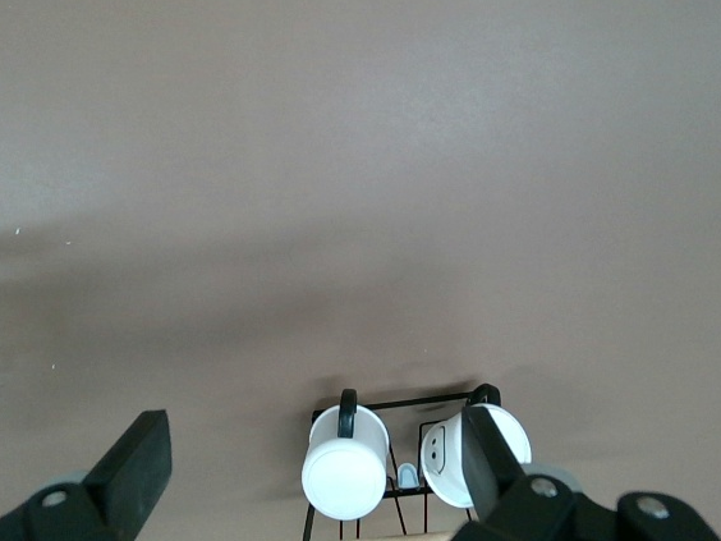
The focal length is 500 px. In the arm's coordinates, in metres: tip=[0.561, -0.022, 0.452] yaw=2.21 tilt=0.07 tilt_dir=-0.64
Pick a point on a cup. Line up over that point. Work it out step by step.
Cup: at (344, 463)
Where the gripper would land: (360, 234)
Offset right in the picture ~ -0.014 m
Offset up in the picture ~ -0.213 m
Picture right, in the arm's axes = (cos(yaw), sin(yaw)) = (cos(2.21), sin(2.21)) = (-0.597, 0.803)
Picture up, in the arm's axes = (-sin(yaw), cos(yaw)) = (-0.803, -0.597)
Move = offset right * picture right + offset up * picture up = -0.014 * (-0.597, 0.803) + (-0.213) * (-0.803, -0.597) = (0.179, 0.116) m
Goal = tip + move = (0.561, -0.022) + (0.179, 0.116) = (0.740, 0.094) m
Distance to move = sqrt(0.179**2 + 0.116**2) = 0.213 m
Lined up already (within 0.02 m)? 0.213 >= 0.02, so no
